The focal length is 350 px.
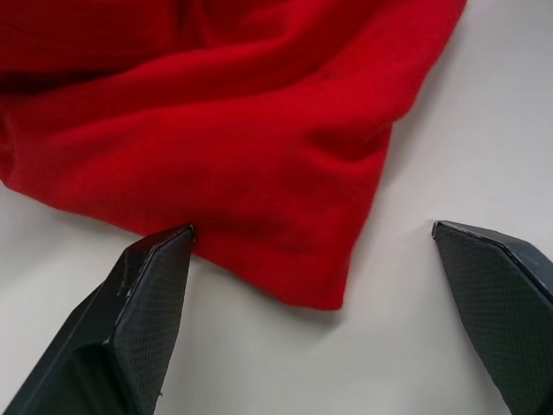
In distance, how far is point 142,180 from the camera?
0.324ft

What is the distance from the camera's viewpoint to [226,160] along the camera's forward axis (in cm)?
9.3

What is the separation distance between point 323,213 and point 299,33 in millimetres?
64

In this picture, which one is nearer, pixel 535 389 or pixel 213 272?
pixel 535 389

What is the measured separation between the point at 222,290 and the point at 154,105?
63mm

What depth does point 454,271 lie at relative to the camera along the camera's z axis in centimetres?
8.9

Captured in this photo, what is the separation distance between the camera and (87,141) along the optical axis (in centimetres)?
10.8

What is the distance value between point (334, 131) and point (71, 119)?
0.086m

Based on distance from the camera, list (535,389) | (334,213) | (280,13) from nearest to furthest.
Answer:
(535,389), (334,213), (280,13)

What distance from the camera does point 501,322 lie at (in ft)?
0.237

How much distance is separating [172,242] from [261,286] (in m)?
0.026

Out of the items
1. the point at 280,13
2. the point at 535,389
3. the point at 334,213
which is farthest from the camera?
the point at 280,13

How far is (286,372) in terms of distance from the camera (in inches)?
3.77

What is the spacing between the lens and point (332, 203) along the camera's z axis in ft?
0.286

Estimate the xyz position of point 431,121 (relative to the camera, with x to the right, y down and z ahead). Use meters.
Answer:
(0.055, -0.030, 0.122)

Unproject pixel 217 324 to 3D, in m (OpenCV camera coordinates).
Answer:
(-0.018, 0.035, 0.105)

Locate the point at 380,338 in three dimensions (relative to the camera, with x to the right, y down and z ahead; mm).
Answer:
(29, 36, 95)

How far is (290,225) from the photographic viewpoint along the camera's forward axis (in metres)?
0.089

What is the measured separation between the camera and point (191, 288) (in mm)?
109

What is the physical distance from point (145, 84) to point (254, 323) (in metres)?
0.083

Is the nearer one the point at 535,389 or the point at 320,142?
the point at 535,389

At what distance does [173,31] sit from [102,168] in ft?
0.183

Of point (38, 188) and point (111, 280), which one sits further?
point (38, 188)
